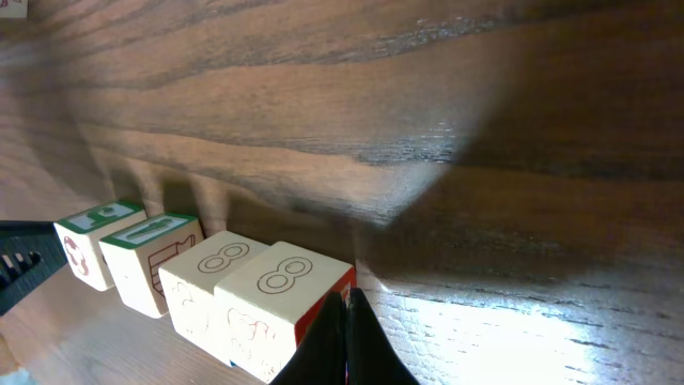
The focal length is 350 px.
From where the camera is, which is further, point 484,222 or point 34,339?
point 34,339

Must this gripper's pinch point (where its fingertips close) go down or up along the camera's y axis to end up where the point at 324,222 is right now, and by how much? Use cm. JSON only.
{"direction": "up", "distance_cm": 2.5}

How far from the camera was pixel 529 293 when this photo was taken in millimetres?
80

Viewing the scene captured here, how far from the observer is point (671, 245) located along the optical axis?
6.3 centimetres

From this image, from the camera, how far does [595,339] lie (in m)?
0.076

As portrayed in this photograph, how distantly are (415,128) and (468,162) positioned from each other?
0.047 ft

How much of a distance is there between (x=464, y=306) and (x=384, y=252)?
0.025 meters

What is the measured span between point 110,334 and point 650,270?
13.71 inches

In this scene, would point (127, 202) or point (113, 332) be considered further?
point (113, 332)

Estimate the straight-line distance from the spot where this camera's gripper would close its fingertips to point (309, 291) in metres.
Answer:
0.011

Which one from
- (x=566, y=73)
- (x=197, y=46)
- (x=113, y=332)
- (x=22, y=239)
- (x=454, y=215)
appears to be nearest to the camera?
(x=566, y=73)

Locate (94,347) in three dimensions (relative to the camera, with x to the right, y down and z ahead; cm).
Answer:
(-23.7, 15.1, 33.3)

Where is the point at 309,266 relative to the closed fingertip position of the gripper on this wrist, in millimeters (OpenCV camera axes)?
(-9, -12, 12)

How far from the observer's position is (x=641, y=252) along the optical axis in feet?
0.215

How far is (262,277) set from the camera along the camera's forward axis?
10.3 cm

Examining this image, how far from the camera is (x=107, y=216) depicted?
0.166m

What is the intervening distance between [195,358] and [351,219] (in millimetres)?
163

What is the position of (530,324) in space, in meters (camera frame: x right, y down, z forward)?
(0.046, 0.032, 0.083)

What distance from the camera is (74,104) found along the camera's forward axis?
17.6 cm

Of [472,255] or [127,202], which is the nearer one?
[472,255]

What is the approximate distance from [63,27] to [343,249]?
163 millimetres

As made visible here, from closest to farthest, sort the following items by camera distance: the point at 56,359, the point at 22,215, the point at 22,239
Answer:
the point at 22,239 < the point at 22,215 < the point at 56,359

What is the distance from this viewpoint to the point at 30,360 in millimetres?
653

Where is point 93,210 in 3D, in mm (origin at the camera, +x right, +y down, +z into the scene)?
(-123, 10, 173)

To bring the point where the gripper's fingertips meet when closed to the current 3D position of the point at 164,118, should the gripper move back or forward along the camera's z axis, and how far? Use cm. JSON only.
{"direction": "forward", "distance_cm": 4.1}

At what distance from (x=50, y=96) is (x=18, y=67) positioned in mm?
35

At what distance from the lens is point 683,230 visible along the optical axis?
0.061 meters
